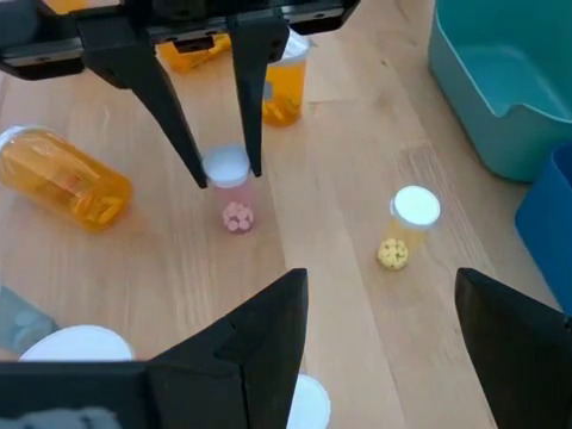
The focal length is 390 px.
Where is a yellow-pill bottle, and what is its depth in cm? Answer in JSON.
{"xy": [36, 165], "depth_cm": 22.5}
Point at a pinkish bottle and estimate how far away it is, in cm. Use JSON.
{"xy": [227, 161], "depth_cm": 21.3}
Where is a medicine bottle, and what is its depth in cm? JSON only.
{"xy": [1, 319], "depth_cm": 17.3}
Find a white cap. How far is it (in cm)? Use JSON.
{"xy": [84, 343], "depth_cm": 15.0}
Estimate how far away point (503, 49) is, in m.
0.409
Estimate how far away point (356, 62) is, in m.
0.377
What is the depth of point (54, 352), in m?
0.146
